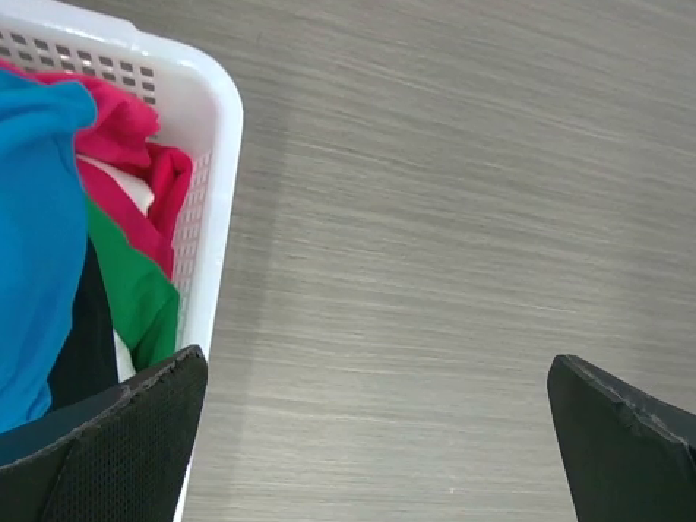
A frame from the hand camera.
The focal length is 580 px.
How far away from the viewer does the spot at (454, 158) sit?
A: 461 millimeters
B: 52 millimeters
C: 223 millimeters
D: 108 millimeters
Answer: A
Of the two, the spot at (471, 142) and the spot at (82, 329), which one is farther back?
A: the spot at (471, 142)
B: the spot at (82, 329)
Answer: A
What's the distance to the spot at (231, 398) from the camera position?
A: 410 millimeters
B: 811 millimeters
Answer: A
i need the depth for the spot at (6, 47)
A: 215 millimeters
B: 313 millimeters
Answer: B
how far between the spot at (6, 47) and the spot at (471, 142)
A: 315 millimeters
B: 169 millimeters
Answer: A
Camera distance of the spot at (360, 458)?
A: 658 millimeters
B: 428 millimeters
C: 1012 millimeters
D: 1557 millimeters
Answer: B
How far does the spot at (214, 396) lie from the point of view of this shot?
A: 407 millimeters
B: 1355 millimeters
C: 908 millimeters
D: 608 millimeters
Answer: A
How far is it from the spot at (231, 398) over to the spot at (360, 458)?
A: 179 millimeters
B: 106 millimeters
Answer: B
